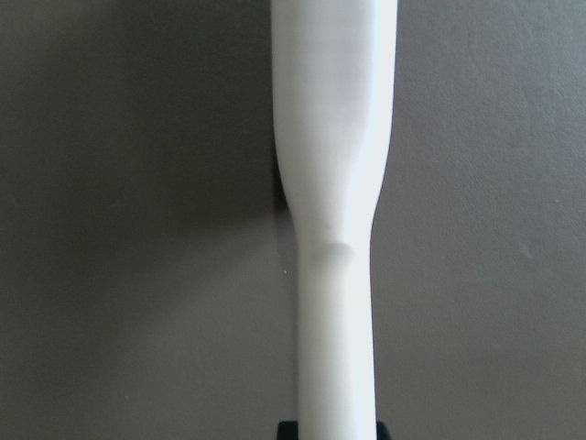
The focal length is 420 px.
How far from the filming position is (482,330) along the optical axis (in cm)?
19.6

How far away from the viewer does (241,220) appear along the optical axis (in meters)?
0.19

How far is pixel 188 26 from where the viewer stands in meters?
0.18

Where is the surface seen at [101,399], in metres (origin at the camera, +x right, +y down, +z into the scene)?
(-0.091, 0.085, 0.200)

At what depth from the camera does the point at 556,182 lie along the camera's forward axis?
0.19 metres

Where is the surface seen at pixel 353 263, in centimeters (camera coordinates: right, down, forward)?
(1.7, 1.3, 12.3)

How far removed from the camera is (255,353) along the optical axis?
197mm

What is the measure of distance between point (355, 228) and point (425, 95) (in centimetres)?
9.3

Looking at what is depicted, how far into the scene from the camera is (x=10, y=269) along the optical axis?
195 mm

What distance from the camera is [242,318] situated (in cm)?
19.6

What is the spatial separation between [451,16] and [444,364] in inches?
6.17

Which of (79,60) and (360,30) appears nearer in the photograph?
(360,30)

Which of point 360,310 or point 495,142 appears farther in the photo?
point 495,142

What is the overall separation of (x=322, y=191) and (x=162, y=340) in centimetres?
11.9

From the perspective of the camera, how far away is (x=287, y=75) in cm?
13.3

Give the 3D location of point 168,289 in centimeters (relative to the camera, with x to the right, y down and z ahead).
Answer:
(-5.8, 3.2, 19.5)

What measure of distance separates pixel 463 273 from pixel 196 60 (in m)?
0.15

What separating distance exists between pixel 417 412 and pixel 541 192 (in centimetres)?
11.6

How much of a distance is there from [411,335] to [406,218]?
0.178 ft

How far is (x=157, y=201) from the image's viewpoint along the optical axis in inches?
7.54
